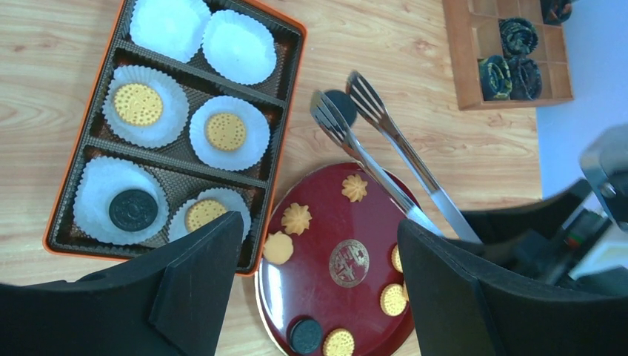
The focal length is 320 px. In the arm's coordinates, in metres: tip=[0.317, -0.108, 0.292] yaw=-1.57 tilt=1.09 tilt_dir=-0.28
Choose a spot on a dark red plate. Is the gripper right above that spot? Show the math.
Dark red plate: at (326, 285)
Going straight down, the gripper lands at: (215, 223)
Offset right in the image ≈ 0.159 m
Offset up in the image ≈ -0.084 m
Image right, in the arm's axes = (cos(yaw), sin(yaw)) = (cos(-1.57), sin(-1.57)) = (0.001, -1.000)
Image up, in the arm's axes = (-sin(yaw), cos(yaw)) = (1.000, 0.001)
Move = offset right × image right + offset up × image up = 0.159 × (0.001, -1.000) + (-0.084) × (1.000, 0.001) = (-0.084, -0.159) m
Goal = tip + move = (0.317, -0.108) + (-0.084, -0.159) = (0.233, -0.267) m
Length of the move = √((-0.084)² + (-0.159)²) = 0.180 m
Lined up (within 0.02 m)? 0.180 ≥ 0.02, so no
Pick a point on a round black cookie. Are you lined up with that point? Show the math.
Round black cookie: at (134, 204)
Going straight down, the gripper lands at: (215, 223)
Offset right in the image ≈ -0.089 m
Offset up in the image ≈ 0.018 m
Image right, in the arm's axes = (cos(yaw), sin(yaw)) = (cos(-1.57), sin(-1.57)) = (0.001, -1.000)
Image up, in the arm's axes = (-sin(yaw), cos(yaw)) = (1.000, 0.001)
Move = offset right × image right + offset up × image up = -0.089 × (0.001, -1.000) + 0.018 × (1.000, 0.001) = (0.018, 0.089) m
Goal = tip + move = (0.317, -0.108) + (0.018, 0.089) = (0.335, -0.019) m
Length of the move = √(0.018² + 0.089²) = 0.091 m
Lined up (within 0.02 m)? 0.091 ≥ 0.02, so no
